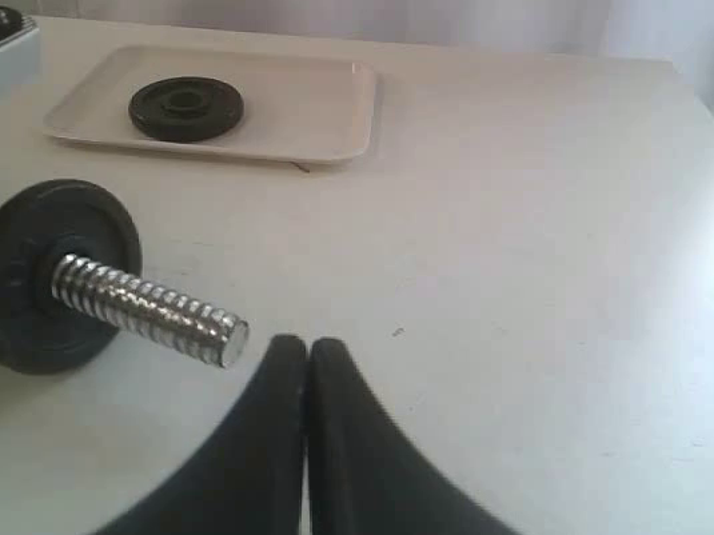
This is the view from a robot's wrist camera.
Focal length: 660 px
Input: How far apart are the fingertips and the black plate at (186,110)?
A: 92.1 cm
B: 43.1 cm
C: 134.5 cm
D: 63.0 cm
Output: B
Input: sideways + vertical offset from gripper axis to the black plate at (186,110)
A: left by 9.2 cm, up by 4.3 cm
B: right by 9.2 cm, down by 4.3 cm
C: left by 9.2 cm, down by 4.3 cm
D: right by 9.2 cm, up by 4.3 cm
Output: C
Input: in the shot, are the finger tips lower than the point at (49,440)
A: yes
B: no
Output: B
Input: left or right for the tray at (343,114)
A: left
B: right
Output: B
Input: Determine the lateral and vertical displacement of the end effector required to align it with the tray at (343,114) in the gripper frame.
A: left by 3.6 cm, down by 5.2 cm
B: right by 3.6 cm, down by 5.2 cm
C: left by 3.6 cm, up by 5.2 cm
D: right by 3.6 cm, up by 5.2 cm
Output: B
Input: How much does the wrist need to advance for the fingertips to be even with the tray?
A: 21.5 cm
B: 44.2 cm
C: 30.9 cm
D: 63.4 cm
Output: B
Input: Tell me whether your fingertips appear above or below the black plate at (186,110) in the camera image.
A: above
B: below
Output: B
